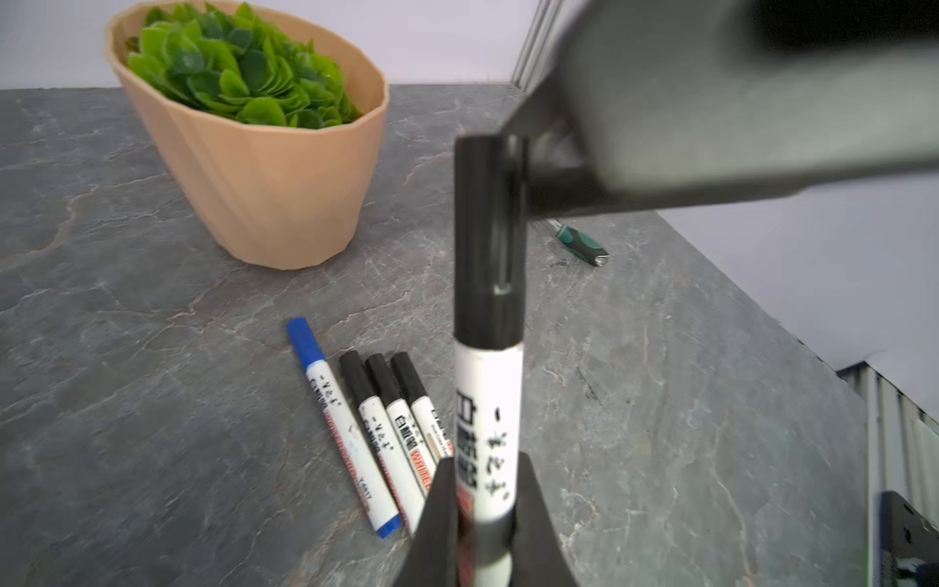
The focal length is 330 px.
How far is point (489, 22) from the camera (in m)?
0.556
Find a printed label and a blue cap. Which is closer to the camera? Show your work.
Printed label: at (488, 406), depth ≈ 5.8 cm
Blue cap: at (306, 342), depth ≈ 21.9 cm
Compare the depths: 5.8 < 21.9
Closer to the camera: printed label
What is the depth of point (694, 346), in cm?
36.9
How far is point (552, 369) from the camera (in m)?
0.287
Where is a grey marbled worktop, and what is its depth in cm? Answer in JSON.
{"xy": [152, 380], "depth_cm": 19.0}
